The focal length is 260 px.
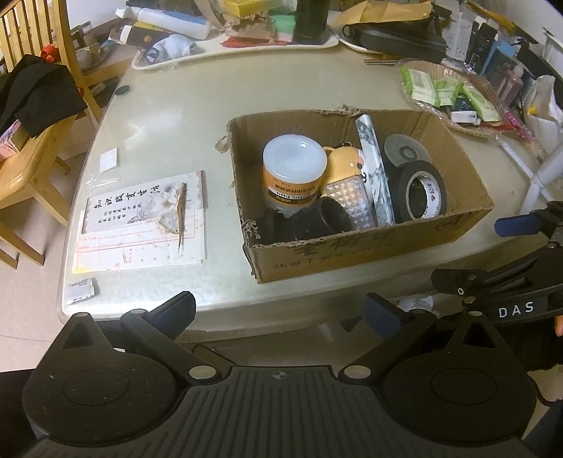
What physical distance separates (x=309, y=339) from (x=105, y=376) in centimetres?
50.7

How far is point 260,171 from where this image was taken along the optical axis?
269mm

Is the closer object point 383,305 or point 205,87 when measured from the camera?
point 383,305

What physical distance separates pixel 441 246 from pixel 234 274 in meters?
0.218

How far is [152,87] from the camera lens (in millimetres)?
362

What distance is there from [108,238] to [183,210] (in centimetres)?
9.1

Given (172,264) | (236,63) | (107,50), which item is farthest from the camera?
(107,50)

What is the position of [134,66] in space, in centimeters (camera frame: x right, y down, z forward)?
(-27.9, -32.3, 36.8)

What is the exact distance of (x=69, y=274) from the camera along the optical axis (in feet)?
0.713

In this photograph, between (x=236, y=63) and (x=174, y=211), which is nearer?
(x=174, y=211)

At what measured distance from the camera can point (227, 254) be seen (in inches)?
9.36

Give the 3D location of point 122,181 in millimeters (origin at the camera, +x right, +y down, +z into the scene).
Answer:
(-190, -65, 272)

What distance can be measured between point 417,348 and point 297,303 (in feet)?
0.540

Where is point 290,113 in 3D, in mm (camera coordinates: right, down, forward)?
(10, -111, 222)

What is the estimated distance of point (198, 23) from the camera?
39.1cm

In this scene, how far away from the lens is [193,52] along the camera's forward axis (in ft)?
1.257

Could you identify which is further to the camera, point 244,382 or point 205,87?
point 205,87

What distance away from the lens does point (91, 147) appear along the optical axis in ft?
0.981

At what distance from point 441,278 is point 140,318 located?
18.0 centimetres

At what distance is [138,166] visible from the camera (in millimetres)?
282

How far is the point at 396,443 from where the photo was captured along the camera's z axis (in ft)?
0.115

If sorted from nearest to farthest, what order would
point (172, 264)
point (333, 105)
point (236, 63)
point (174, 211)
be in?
point (172, 264) < point (174, 211) < point (333, 105) < point (236, 63)

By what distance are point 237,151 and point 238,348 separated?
447 millimetres
